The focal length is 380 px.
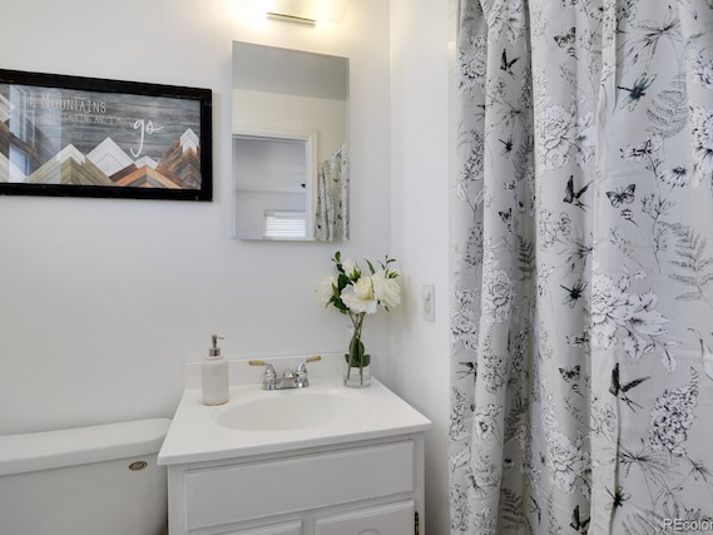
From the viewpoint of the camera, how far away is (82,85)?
1181mm

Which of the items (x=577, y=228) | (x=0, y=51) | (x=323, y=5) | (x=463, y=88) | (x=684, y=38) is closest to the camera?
(x=684, y=38)

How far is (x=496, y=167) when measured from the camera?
2.73ft

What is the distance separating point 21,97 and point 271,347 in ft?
3.62

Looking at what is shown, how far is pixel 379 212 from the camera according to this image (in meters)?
1.50

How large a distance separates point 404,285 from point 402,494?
66cm

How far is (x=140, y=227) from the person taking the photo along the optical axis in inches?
48.8

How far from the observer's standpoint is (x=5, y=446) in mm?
1011

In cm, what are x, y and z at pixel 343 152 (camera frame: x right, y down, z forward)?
(-5, -43, 144)

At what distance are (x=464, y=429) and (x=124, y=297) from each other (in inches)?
43.0

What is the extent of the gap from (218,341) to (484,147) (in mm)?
1021

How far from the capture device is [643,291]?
0.56 meters

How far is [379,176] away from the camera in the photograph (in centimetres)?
151

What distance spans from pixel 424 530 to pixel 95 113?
5.35ft

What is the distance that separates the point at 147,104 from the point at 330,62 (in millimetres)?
661

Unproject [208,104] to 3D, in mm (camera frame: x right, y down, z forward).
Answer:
(-508, -558, 1299)

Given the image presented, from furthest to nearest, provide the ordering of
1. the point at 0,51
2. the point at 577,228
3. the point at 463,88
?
the point at 0,51 → the point at 463,88 → the point at 577,228

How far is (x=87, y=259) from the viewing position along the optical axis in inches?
46.8

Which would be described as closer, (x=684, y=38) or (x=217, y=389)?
(x=684, y=38)

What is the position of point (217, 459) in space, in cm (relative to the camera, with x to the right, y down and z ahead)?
(-32, 43, 86)

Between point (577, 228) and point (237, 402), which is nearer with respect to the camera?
point (577, 228)

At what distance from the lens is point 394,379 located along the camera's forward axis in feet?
4.84

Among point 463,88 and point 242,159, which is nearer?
point 463,88
